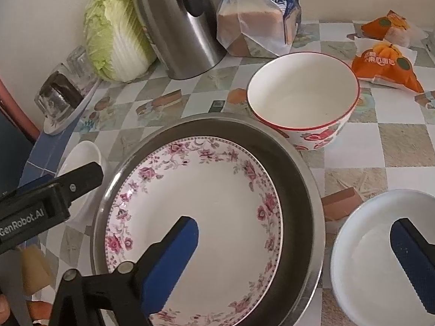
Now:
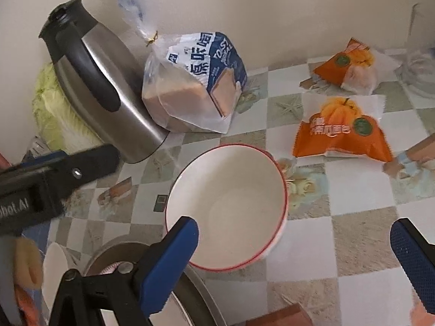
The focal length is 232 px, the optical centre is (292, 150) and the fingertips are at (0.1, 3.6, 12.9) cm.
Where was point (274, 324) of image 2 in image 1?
[331, 207]
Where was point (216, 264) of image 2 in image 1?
[295, 126]
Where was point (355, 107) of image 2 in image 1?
[397, 51]
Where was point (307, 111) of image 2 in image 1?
[360, 48]
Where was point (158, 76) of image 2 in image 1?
out of view
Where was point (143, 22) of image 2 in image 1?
out of view
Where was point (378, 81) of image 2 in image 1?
[410, 44]
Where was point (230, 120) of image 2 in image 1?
[289, 49]
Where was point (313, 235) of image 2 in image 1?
[364, 135]
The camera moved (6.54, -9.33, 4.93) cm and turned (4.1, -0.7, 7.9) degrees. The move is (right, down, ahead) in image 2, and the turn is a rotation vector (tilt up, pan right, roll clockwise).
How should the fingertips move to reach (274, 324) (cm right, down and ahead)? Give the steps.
In image 1: (331, 207)
Lens distortion: too large to triangulate
Estimated depth ≈ 16.7 cm
Right of the camera ≈ -1.6 cm
Down from the camera ≈ 15.9 cm
Offset = (right, down, depth) - fingertips = (-1.6, 15.9, 16.7) - (0.1, 3.6, 12.9) = (-1.7, 12.3, 3.8) cm
Between the fingers? no
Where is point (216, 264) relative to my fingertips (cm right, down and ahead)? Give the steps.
In image 1: (295, 126)
Lens distortion: too large to triangulate
Estimated depth ≈ 16.7 cm
Right of the camera ≈ -6.2 cm
Down from the camera ≈ 9.4 cm
Offset = (right, down, depth) - fingertips = (-6.2, 9.4, 16.7) - (0.1, 3.6, 12.9) = (-6.3, 5.8, 3.8) cm
Between the fingers? no
